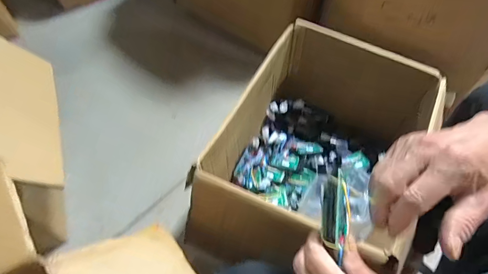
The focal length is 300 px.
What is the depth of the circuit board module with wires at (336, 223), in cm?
28.8
